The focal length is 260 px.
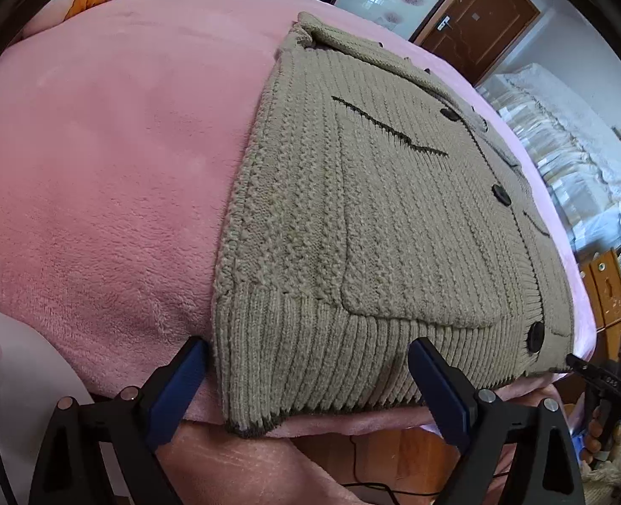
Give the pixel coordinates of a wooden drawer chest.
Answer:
[606, 290]

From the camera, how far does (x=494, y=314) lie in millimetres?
137

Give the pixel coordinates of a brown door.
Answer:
(480, 20)

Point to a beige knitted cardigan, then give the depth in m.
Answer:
(391,218), 0.138 m

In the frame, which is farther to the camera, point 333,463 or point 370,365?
point 333,463

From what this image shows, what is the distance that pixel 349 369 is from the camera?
10.4cm

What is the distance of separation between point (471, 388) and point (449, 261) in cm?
9.0

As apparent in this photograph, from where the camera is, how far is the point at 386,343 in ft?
0.355

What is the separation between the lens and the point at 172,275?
0.094 metres

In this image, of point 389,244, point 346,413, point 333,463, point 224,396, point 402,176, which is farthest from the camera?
point 333,463

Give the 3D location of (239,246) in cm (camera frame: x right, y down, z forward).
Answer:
(-2.8, -0.3, 10.2)

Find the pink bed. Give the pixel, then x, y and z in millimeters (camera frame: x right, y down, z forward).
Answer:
[95,172], at (-108, -43, 93)

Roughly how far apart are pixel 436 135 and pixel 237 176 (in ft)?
0.725

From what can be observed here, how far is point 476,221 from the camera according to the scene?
0.178m

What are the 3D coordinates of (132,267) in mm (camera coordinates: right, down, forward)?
(-71, 5, 86)

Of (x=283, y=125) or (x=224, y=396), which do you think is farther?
(x=283, y=125)

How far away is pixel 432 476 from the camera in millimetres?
593

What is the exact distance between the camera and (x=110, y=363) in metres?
0.075

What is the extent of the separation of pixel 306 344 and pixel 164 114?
0.153 m

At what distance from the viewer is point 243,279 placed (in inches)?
3.78

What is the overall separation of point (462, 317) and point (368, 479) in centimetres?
75.4
